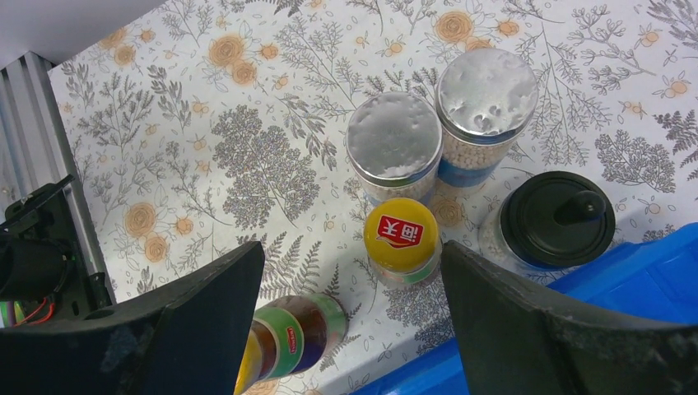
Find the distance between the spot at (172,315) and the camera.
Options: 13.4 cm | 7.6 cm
7.6 cm

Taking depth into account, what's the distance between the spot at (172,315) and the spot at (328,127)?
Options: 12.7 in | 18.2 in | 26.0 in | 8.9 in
12.7 in

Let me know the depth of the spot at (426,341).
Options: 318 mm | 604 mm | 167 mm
318 mm

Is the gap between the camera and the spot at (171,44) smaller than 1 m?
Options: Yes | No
Yes

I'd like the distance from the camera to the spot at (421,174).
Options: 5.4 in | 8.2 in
8.2 in

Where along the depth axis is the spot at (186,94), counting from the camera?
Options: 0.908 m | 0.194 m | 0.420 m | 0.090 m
0.420 m

